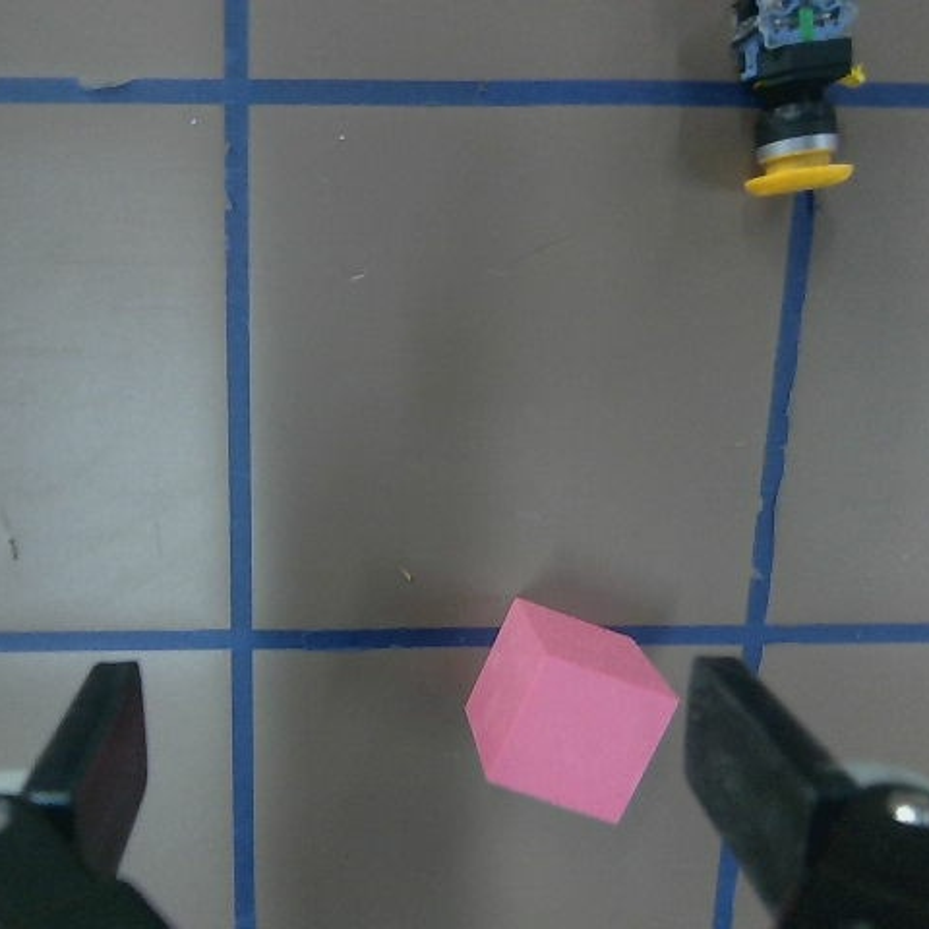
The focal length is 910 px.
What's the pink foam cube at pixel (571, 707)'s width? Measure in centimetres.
Approximately 8.1 centimetres.
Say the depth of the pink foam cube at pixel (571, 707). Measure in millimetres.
Somewhere near 361 millimetres.
